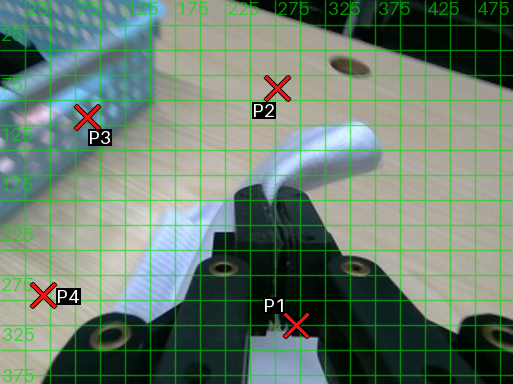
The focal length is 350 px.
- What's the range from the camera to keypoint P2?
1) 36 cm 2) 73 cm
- 1
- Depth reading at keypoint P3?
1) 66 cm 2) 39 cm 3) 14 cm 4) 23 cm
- 4
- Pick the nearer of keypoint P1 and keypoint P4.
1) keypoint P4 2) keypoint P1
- 2
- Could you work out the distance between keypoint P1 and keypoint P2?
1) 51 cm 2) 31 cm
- 2
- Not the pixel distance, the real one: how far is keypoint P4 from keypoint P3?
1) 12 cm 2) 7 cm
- 1
